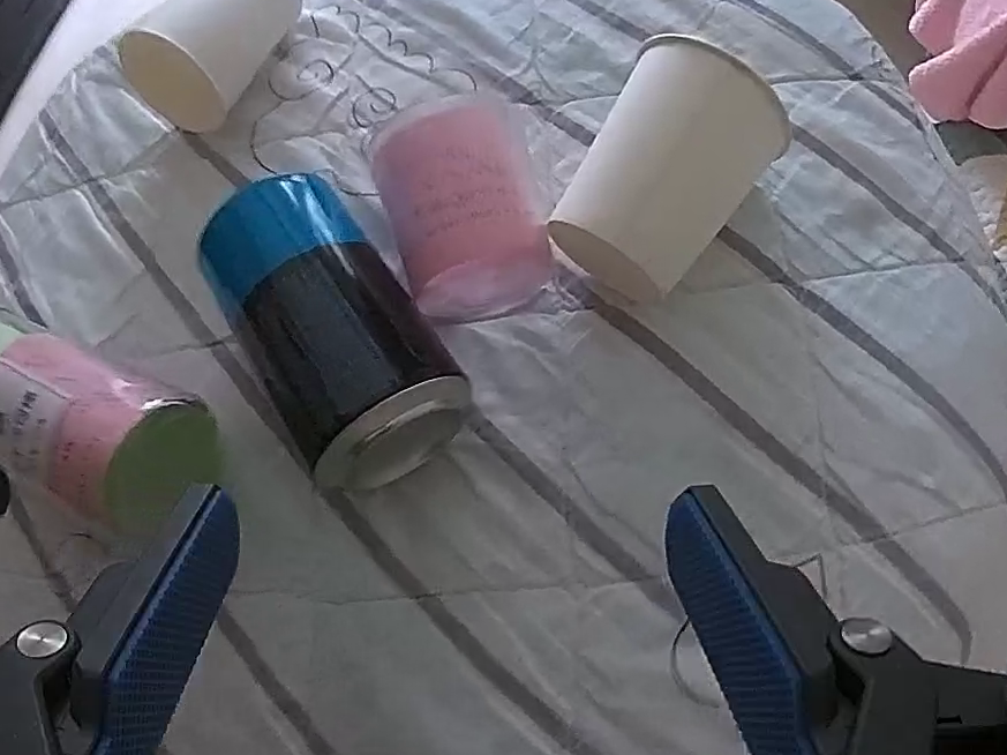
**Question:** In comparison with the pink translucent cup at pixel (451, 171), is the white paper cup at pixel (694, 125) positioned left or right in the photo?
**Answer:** right

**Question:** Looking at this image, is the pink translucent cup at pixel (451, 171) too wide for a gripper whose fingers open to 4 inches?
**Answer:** no

